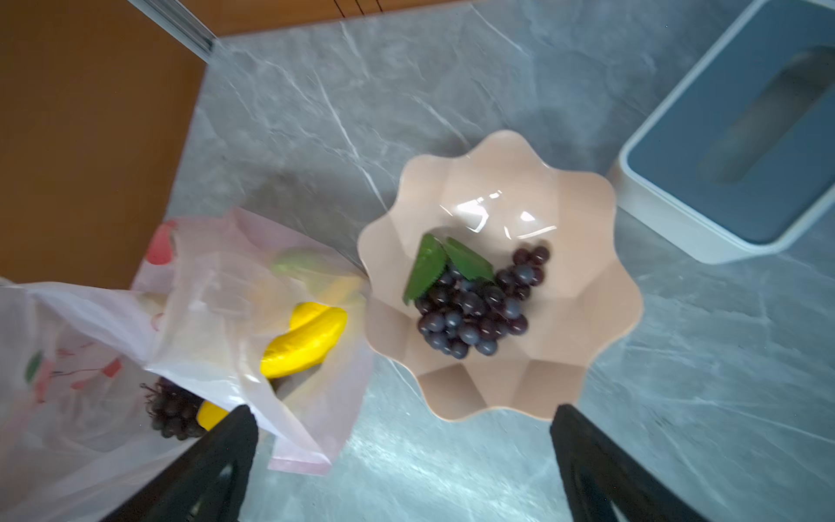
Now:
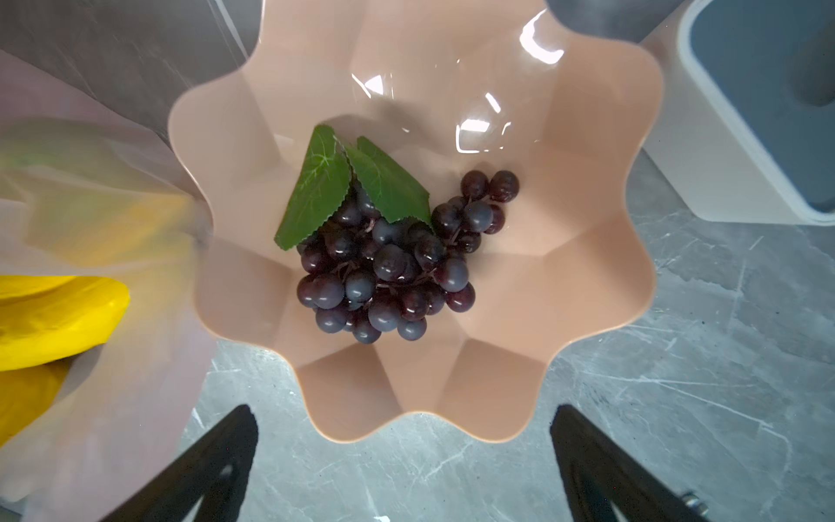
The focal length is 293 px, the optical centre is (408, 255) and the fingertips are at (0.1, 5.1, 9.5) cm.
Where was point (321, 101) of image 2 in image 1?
[425, 221]
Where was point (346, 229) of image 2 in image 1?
[444, 287]
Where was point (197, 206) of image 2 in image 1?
[364, 282]
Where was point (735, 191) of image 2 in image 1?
[704, 240]
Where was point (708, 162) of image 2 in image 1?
[678, 225]
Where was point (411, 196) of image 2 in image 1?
[480, 266]
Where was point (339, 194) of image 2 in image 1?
[439, 268]
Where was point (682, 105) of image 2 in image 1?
[642, 197]
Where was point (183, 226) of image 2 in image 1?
[359, 291]
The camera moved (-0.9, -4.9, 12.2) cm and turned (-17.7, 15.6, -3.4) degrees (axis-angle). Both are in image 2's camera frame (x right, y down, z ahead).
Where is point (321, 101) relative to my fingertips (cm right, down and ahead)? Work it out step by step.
Same point in image 1: (425, 221)
Lens distortion: small
Corrected for the turn = (425, 221) rotated by (17.7, -15.6, 3.4) degrees = (347, 119)
Shift in x = 347 - 321 = 26 px
Pixels from centre = 347 - 408 = -61 px
Depth = (focal length × move right - pixels from centre × move ahead) / shift = (293 × (-0.9) - (-61) × 12.2) / 26 = (-263.7 - (-744.2)) / 26 = 480.5 / 26 = 18.5 cm
Right of the camera ≈ -5.5 cm
Down from the camera ≈ -9.0 cm
From the fingertips = (right, down, depth) - fingertips = (-5.5, -9.0, 18.5) - (0.1, 5.1, 9.5) = (-5.6, -14.1, 9.0) cm
Between the fingers? no
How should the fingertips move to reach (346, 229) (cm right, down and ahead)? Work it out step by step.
Same point in image 1: (444, 287)
Lens distortion: small, but non-square pixels can throw off triangulation
Estimated depth ≈ 17.3 cm
Right of the camera = (x - centre x) × depth / focal length = (346 - 408) × 17.3 / 293 = -3.7 cm
Down from the camera = (y - centre y) × depth / focal length = (229 - 255) × 17.3 / 293 = -1.5 cm
From the fingertips = (right, down, depth) - fingertips = (-3.7, -1.5, 17.3) - (0.1, 5.1, 9.5) = (-3.8, -6.6, 7.8) cm
Between the fingers? no
